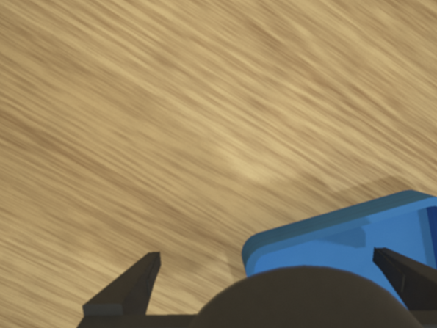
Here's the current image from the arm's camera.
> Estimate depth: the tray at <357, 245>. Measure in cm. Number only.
12.9
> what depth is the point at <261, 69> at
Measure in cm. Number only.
11.8
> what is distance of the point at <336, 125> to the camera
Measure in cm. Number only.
12.3
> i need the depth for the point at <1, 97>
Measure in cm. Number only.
11.4
